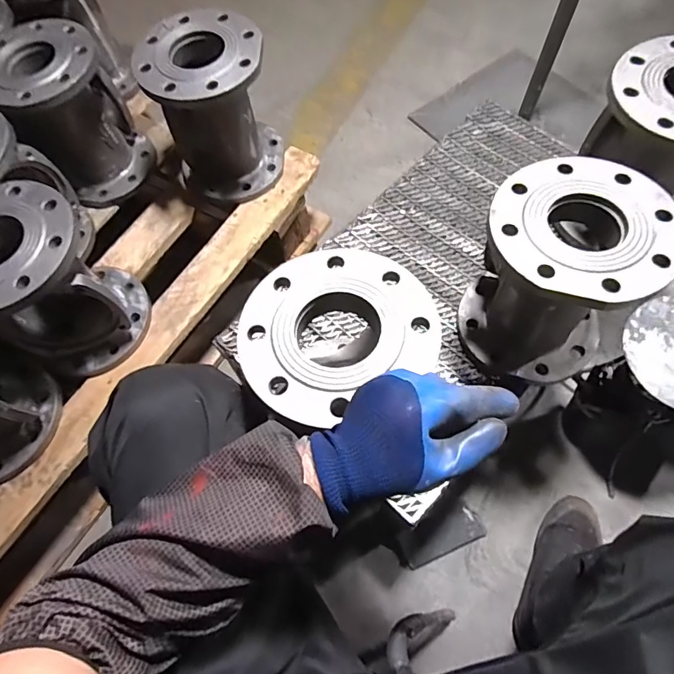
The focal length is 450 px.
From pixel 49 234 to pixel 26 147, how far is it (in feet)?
0.830

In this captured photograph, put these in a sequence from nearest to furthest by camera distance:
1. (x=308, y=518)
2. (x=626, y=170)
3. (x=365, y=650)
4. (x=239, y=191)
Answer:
(x=308, y=518)
(x=626, y=170)
(x=365, y=650)
(x=239, y=191)

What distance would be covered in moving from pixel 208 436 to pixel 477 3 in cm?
145.2

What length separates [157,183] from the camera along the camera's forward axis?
87.3 centimetres

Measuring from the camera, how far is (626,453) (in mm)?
728

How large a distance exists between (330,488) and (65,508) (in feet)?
2.482

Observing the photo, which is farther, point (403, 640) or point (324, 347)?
point (324, 347)

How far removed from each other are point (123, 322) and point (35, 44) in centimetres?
44.7

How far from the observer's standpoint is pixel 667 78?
561mm

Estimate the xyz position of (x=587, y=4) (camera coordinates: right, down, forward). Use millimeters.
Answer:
(706, -937, 1289)

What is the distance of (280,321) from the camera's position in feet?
1.455

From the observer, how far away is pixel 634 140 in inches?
23.97

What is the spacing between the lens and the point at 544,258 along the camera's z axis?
1.510 feet

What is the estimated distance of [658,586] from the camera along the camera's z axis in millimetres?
331

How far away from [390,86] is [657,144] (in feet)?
2.437

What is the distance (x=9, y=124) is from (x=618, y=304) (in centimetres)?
82.4

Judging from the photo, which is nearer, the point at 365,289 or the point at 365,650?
the point at 365,289

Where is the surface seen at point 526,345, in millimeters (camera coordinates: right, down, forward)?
(262, 13, 617)

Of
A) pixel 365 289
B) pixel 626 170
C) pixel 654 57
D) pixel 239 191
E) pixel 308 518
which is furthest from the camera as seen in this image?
pixel 239 191

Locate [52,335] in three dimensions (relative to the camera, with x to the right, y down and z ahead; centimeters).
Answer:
(-44.4, -0.2, 69.3)

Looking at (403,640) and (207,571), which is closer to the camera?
(207,571)

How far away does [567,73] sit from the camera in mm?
1116

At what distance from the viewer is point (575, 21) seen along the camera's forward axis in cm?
122.4
